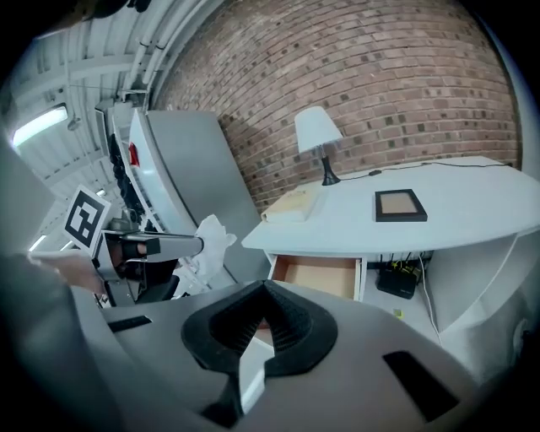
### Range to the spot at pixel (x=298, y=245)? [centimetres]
28.9 centimetres

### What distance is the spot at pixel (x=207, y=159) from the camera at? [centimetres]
70.4 centimetres

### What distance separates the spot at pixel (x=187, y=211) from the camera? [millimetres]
587 millimetres

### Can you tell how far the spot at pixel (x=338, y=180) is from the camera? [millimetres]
574 millimetres

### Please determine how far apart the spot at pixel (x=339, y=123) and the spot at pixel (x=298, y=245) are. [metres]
0.684 metres

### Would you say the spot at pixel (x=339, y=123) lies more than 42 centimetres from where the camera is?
Yes

